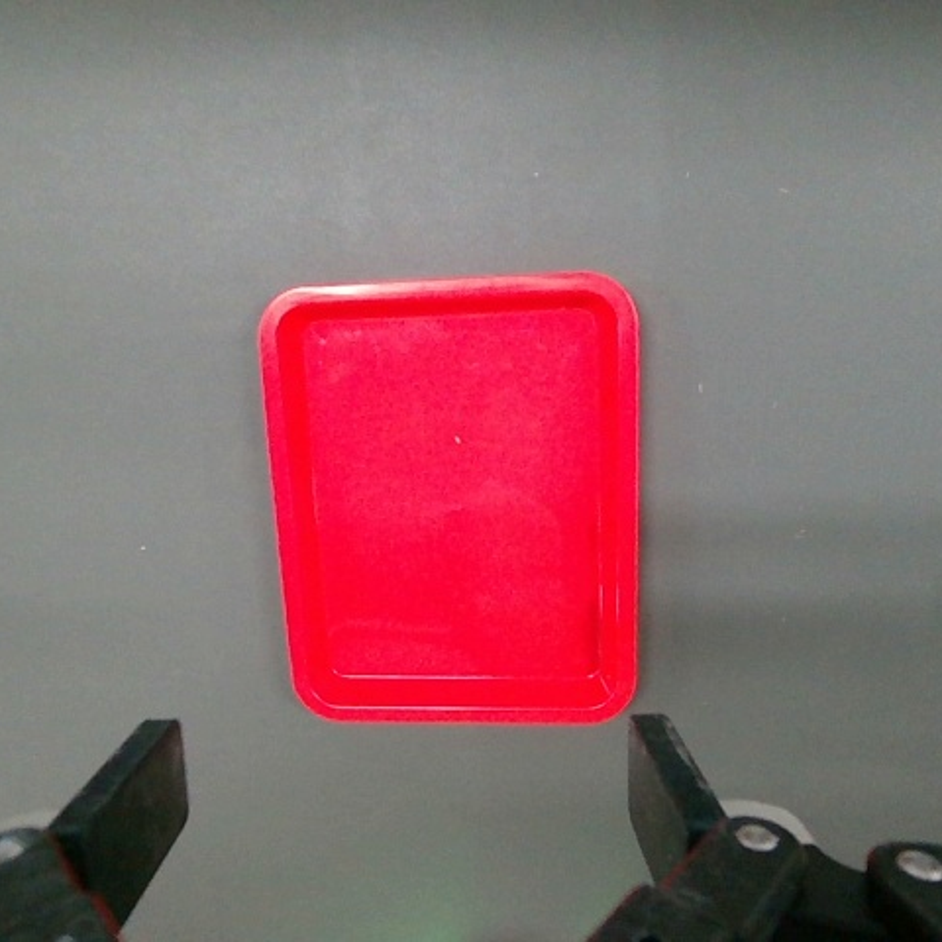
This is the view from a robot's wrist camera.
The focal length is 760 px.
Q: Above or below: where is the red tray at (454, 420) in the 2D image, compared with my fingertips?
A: Above.
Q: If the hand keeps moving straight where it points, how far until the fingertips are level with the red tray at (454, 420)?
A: 40.9 centimetres.
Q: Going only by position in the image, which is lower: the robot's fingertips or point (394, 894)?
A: Point (394, 894).
